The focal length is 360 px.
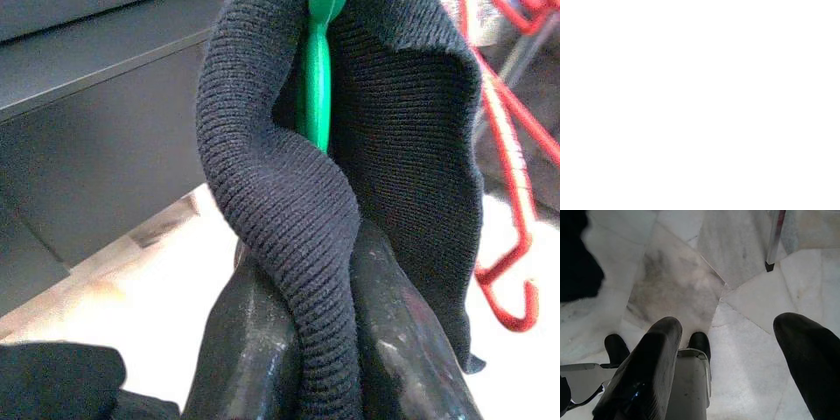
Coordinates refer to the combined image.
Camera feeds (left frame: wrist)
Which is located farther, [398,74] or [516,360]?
[516,360]

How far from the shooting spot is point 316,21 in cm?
7.0

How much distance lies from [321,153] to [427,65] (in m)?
0.027

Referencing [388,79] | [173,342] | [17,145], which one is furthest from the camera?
[173,342]

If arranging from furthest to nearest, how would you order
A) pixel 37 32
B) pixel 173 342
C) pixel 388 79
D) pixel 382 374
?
pixel 173 342 > pixel 37 32 > pixel 388 79 > pixel 382 374

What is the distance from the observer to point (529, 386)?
0.723 m

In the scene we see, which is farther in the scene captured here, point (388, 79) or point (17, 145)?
point (17, 145)

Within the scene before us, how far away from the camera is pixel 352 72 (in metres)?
0.078

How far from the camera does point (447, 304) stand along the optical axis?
102mm

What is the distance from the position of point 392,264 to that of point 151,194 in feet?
2.070

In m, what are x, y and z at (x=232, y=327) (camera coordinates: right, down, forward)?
(-0.008, 0.018, 0.056)

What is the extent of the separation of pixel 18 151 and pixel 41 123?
45 millimetres

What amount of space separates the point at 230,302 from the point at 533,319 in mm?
173

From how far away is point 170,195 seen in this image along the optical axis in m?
0.677

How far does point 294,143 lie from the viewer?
68mm

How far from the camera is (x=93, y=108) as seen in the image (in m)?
0.478

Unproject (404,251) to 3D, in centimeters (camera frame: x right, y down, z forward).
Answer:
(3.3, 1.1, 9.8)

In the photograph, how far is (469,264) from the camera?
9.2 cm

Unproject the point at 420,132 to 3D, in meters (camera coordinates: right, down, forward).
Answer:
(0.030, -0.017, 0.078)

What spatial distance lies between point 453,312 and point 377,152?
0.054 meters

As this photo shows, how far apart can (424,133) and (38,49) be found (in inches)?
23.22

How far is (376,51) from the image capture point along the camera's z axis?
0.071 meters

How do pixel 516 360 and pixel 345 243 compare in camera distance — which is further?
pixel 516 360
